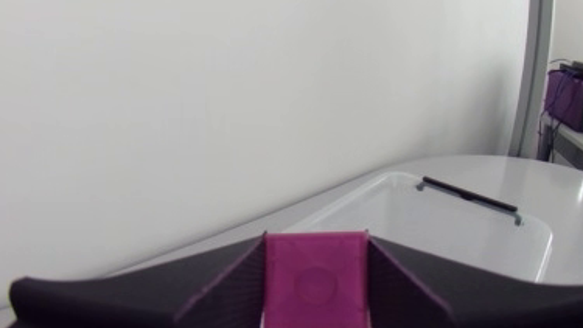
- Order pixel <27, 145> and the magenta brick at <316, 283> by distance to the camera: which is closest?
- The magenta brick at <316, 283>
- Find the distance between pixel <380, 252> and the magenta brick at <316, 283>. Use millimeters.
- 23 mm
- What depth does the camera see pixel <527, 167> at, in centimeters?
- 76.5 cm
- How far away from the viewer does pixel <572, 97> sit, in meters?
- 0.990 m
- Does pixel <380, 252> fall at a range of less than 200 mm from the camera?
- Yes
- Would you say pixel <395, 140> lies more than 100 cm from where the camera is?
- No
